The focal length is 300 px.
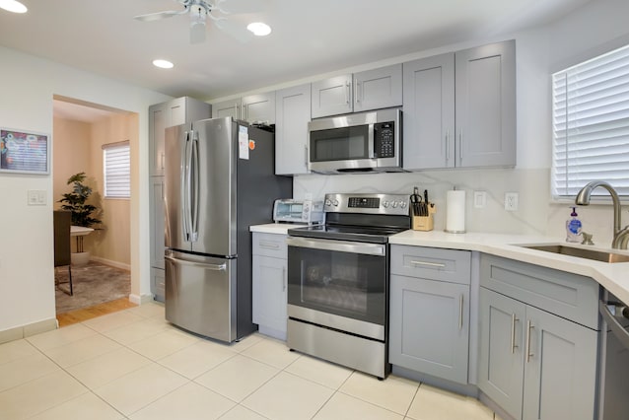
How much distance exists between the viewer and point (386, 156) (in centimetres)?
223

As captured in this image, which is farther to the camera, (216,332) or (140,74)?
(140,74)

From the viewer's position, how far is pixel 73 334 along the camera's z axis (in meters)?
2.61

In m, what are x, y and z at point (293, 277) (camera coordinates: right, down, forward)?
(-0.16, 0.52, 2.33)

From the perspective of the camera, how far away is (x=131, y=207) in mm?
3419

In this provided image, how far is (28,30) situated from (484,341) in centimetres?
367

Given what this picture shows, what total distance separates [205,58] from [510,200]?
2.69 meters

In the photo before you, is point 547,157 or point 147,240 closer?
point 547,157

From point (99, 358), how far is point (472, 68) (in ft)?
10.9

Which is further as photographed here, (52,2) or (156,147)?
(156,147)

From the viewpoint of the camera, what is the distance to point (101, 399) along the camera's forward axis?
5.79 ft

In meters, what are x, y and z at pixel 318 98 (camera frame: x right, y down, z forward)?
(0.04, -0.96, 2.61)

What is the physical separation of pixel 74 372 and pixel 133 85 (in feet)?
9.02

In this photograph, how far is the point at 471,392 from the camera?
5.96ft

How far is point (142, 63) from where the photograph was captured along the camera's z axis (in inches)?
108

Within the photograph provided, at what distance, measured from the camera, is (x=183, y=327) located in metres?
2.66

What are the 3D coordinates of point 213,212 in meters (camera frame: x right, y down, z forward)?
(-0.82, 0.02, 2.46)

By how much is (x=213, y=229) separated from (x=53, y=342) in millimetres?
1595

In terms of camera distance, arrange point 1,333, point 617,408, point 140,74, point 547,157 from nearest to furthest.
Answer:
1. point 617,408
2. point 547,157
3. point 1,333
4. point 140,74

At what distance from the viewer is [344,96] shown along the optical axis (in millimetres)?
2480

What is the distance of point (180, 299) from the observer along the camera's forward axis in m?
2.66

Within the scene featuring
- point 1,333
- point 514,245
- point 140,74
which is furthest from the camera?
point 140,74

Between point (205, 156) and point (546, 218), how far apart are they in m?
2.55
